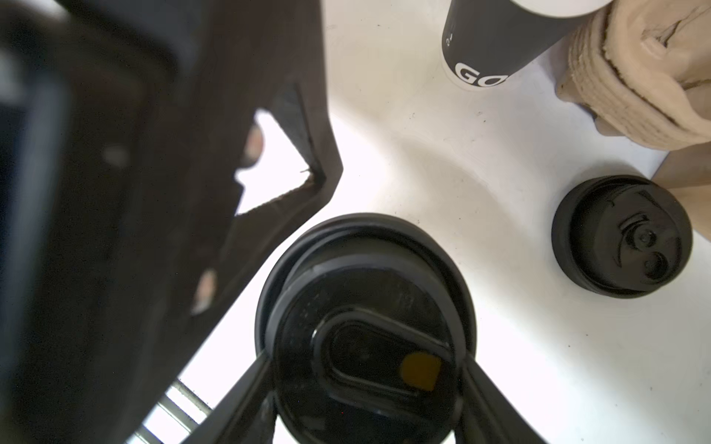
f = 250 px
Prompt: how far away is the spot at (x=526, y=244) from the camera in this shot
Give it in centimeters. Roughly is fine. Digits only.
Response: 20

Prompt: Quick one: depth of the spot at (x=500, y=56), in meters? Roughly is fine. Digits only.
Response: 0.15

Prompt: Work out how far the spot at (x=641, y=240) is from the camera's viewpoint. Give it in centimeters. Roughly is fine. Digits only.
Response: 18

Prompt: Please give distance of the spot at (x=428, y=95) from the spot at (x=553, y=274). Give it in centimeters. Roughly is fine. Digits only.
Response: 17

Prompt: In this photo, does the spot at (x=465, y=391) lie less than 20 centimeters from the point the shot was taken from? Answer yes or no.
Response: Yes.

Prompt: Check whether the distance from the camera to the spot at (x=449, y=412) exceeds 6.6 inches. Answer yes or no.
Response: No.

